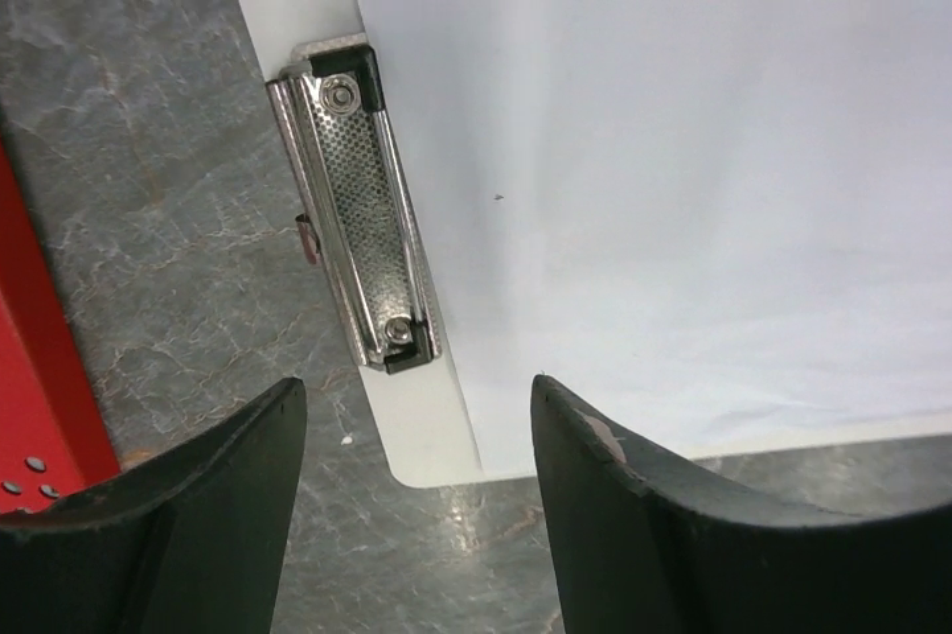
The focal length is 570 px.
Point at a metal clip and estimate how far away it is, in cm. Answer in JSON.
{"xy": [357, 227], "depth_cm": 16.7}
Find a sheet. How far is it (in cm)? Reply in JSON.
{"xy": [688, 164], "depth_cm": 15.2}
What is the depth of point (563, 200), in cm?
15.9
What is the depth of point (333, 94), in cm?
14.5
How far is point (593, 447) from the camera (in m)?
0.096
